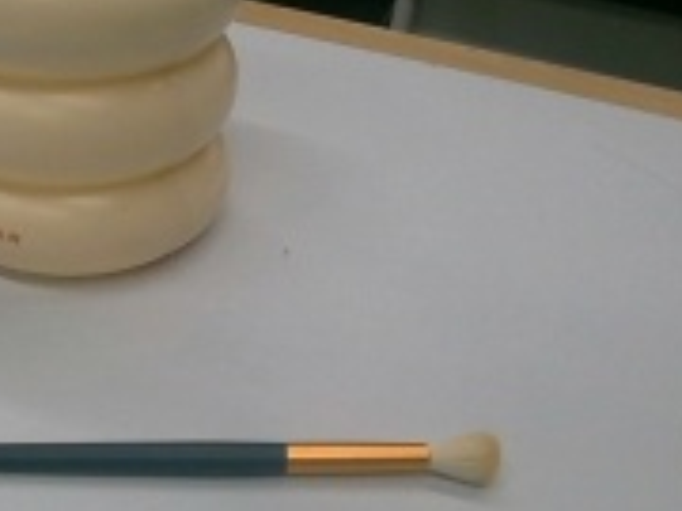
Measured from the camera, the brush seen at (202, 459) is 0.195 m away.
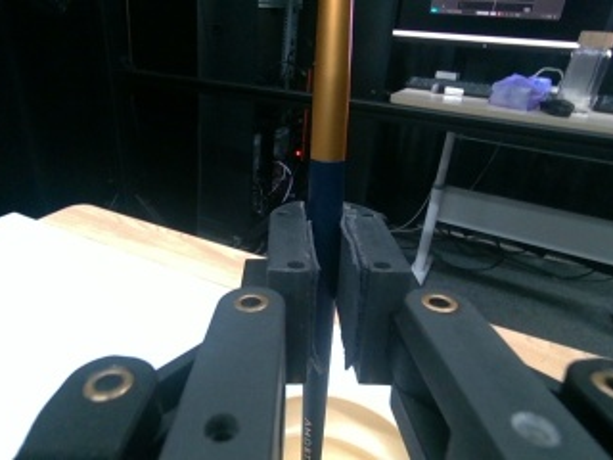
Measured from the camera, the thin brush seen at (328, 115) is 0.089 m away.
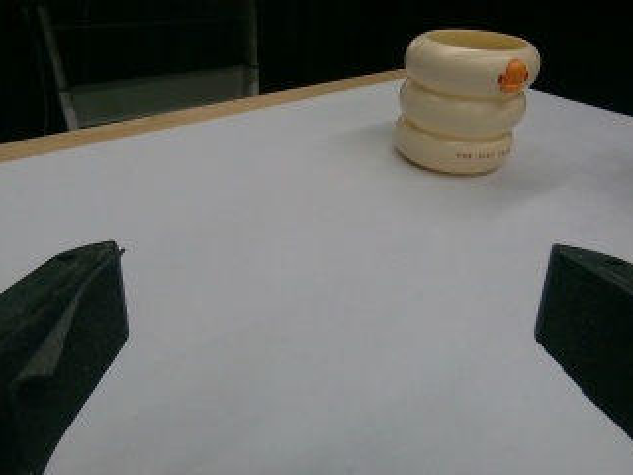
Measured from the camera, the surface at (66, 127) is 1.490 m away.
